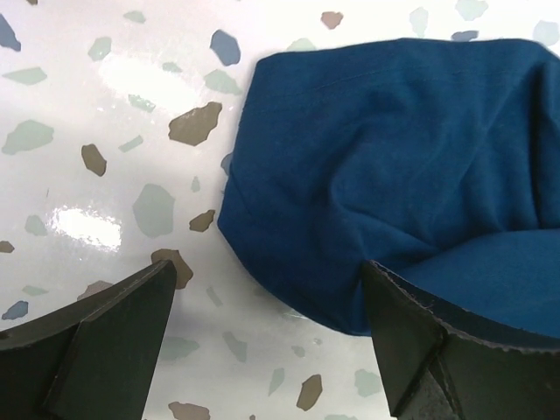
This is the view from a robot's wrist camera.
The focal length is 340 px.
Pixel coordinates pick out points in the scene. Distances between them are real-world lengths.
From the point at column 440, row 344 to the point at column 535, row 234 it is five inches.
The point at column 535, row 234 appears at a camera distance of six inches.
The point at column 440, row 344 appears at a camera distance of three inches.
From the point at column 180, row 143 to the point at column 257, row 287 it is three inches.
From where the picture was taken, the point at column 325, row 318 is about six inches away.
